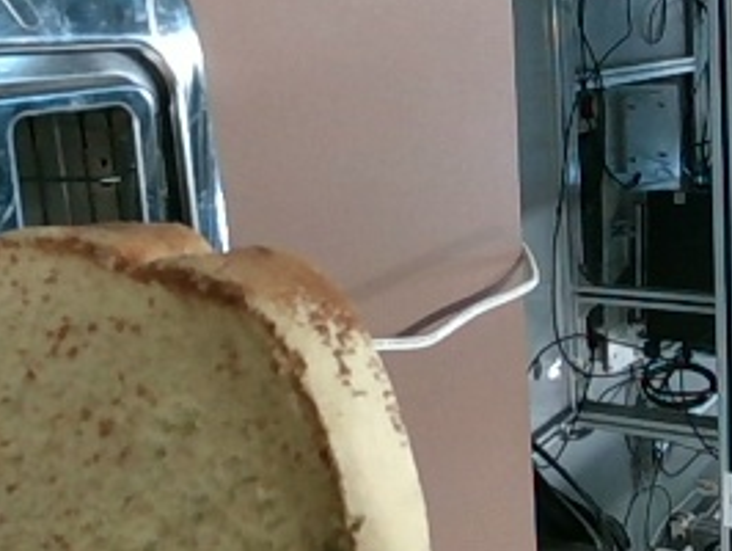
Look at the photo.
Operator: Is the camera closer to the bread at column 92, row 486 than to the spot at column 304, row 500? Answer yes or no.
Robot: no
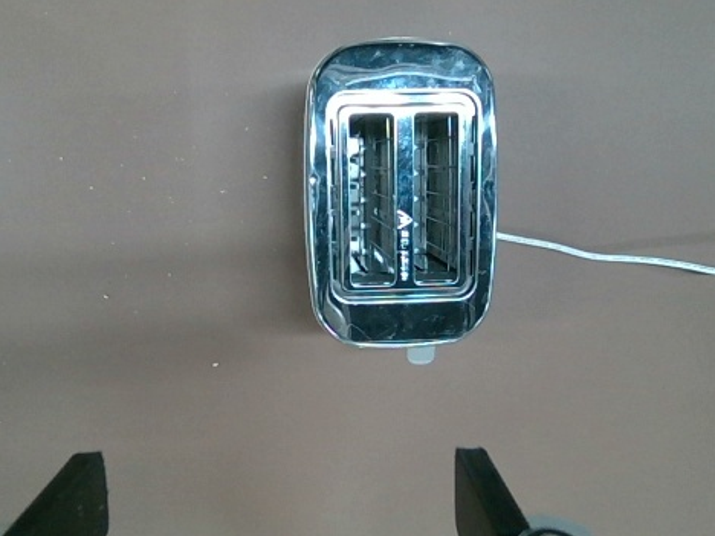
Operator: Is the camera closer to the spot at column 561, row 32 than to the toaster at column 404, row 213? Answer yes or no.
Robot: no
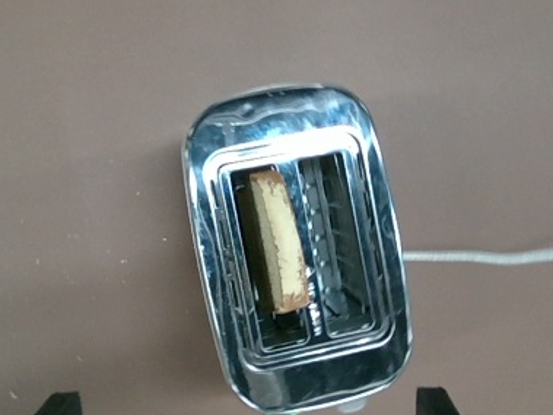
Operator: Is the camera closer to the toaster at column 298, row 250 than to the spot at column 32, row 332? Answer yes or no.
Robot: yes
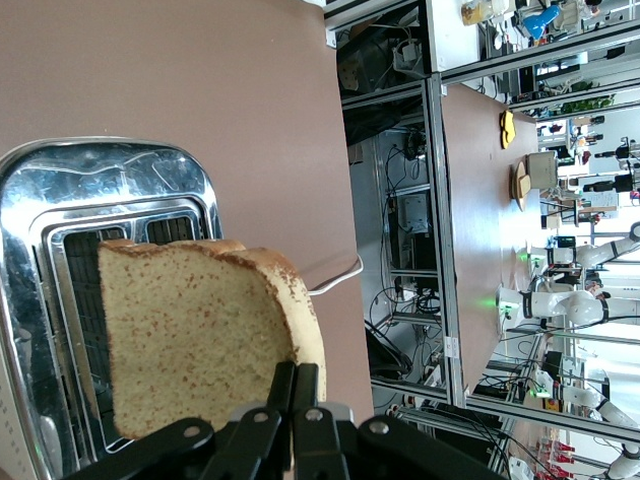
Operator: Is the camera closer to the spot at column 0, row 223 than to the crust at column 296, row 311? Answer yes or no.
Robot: no
